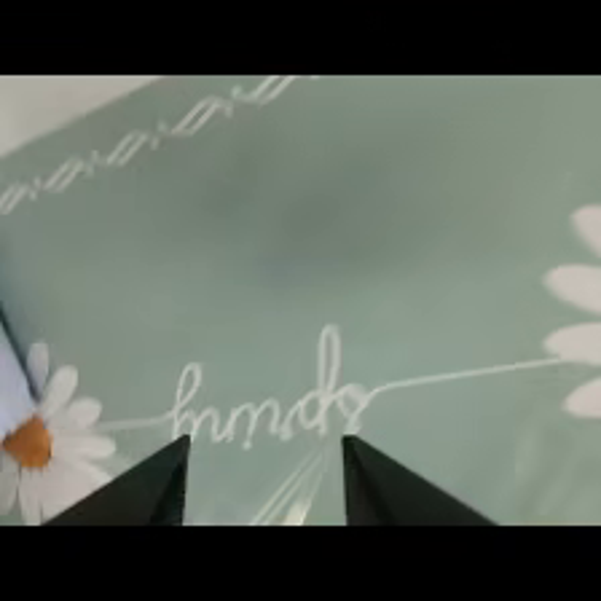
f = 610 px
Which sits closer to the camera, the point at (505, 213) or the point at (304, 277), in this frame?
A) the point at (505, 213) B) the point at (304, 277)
A
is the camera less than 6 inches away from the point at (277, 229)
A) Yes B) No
B
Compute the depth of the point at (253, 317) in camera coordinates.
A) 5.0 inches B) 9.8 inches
B
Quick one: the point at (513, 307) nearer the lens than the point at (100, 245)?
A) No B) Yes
B
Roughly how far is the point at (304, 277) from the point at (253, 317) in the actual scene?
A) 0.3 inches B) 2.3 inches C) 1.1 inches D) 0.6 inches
C
